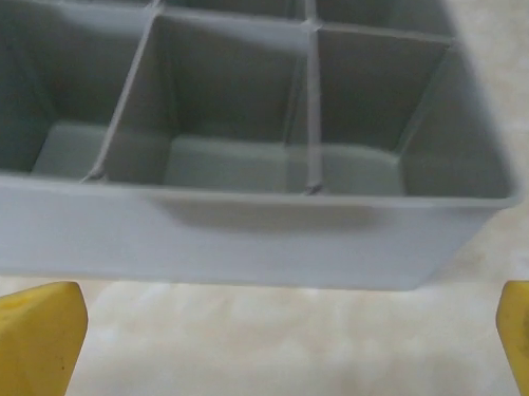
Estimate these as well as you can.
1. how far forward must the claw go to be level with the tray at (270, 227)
Approximately 36mm
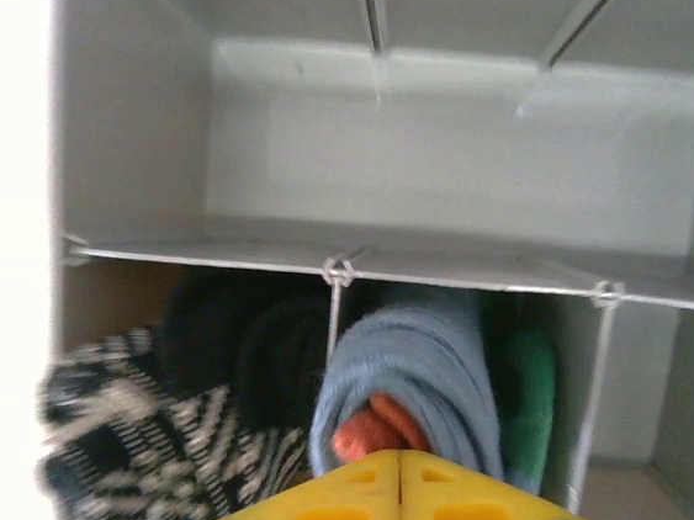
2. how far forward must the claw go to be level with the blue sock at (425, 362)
Approximately 10mm
